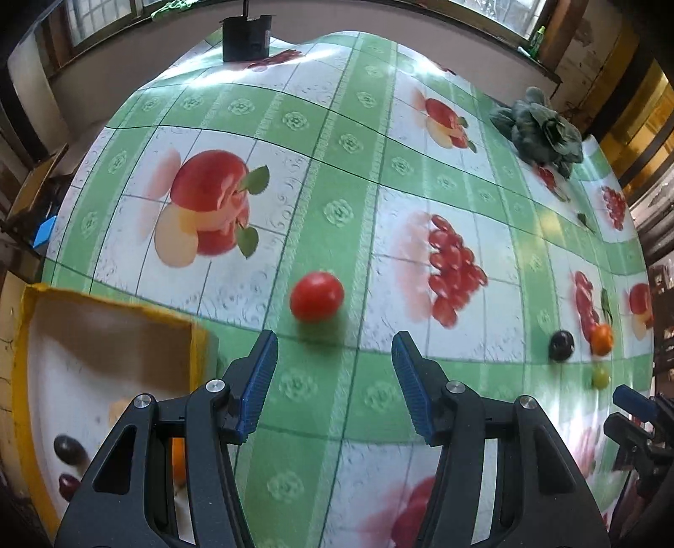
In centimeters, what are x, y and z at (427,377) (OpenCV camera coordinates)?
(3.3, 3.6, 8.2)

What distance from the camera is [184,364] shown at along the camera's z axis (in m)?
0.130

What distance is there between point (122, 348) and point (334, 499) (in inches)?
6.54

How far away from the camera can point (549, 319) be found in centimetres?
18.0

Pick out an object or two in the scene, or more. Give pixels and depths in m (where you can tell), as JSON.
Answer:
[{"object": "black box", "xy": [245, 37]}, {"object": "red tomato", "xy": [316, 296], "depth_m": 0.143}, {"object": "plum", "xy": [561, 345]}, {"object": "yellow-rimmed box", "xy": [30, 337]}]

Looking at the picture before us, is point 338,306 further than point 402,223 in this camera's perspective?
No

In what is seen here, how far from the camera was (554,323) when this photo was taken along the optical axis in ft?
0.589

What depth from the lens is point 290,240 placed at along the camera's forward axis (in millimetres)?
177

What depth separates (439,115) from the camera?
0.843 feet

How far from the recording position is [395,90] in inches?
9.38

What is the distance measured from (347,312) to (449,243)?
10.3 cm

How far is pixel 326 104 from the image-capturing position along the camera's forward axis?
0.201 m

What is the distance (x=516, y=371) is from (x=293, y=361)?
171 mm

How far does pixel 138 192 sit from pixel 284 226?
0.395 feet

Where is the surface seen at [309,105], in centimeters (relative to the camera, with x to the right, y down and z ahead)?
(-2.1, -15.1, 19.4)

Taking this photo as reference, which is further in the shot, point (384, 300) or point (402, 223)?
point (402, 223)

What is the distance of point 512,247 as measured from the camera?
0.673 feet

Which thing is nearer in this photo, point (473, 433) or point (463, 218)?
point (473, 433)
